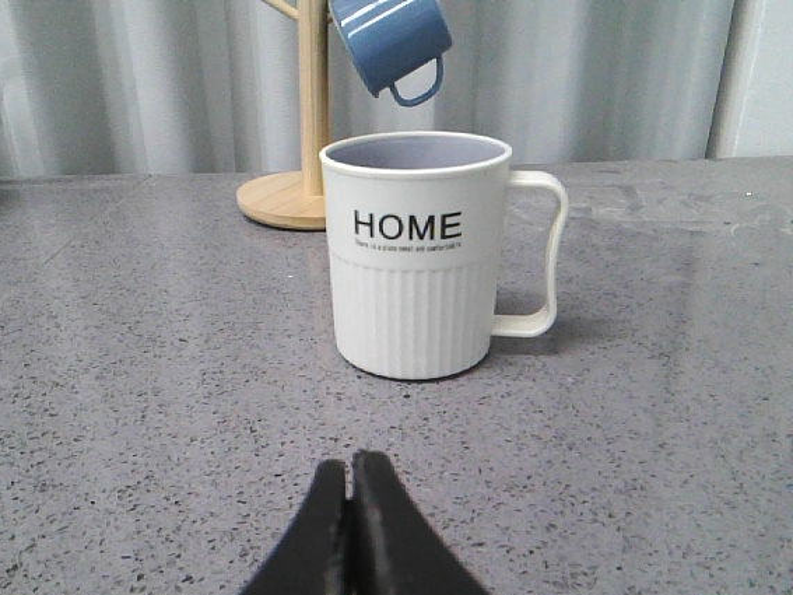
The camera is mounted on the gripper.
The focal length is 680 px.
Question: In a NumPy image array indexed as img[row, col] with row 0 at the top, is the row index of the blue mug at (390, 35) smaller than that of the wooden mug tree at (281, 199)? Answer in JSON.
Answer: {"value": "yes"}

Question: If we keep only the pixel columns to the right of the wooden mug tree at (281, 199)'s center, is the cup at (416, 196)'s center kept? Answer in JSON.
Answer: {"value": "yes"}

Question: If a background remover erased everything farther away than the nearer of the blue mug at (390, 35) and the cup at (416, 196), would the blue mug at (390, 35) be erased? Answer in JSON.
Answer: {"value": "yes"}

